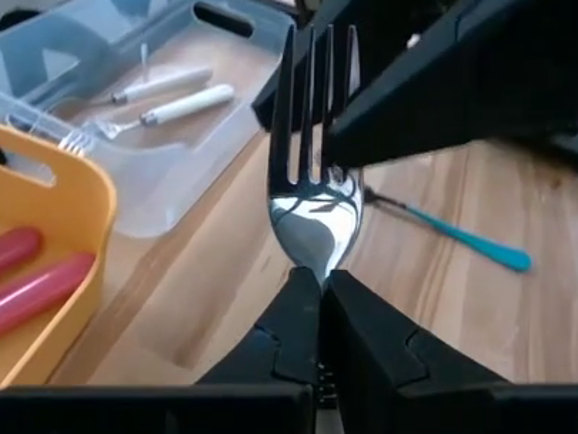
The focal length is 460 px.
1. how far the surface at (327, 29) from the surface at (63, 127)
I need it in metres. Just the number.
0.158
2. What is the distance between the camera and the surface at (497, 357) (metres)? Just the number.
0.281
3. From the camera, how far is the surface at (327, 29) (metres)? Just the number.
0.134
